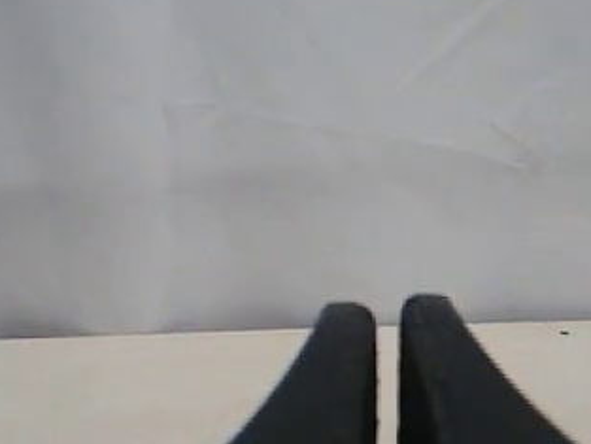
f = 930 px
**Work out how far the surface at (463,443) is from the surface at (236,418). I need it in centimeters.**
Around 57.7 centimeters.

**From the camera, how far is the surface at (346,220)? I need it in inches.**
Approximately 29.3 inches.

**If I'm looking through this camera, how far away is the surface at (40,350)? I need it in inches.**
The depth is 30.5 inches.

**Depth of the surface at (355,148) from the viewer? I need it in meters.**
0.723 meters from the camera.

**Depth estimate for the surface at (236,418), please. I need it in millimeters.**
Its depth is about 644 millimeters.

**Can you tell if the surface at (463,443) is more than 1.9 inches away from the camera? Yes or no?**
yes

